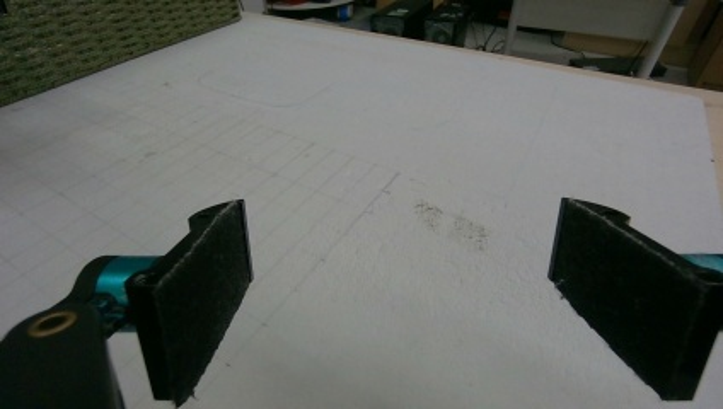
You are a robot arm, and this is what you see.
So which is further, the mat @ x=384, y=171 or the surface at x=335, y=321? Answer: mat @ x=384, y=171
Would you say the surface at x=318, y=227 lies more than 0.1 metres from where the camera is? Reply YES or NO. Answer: YES.
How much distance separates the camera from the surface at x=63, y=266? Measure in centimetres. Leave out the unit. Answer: 21.0
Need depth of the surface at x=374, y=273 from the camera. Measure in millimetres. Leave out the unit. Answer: 202
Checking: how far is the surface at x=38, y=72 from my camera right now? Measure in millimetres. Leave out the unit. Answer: 381
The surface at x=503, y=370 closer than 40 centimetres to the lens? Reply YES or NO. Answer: YES.
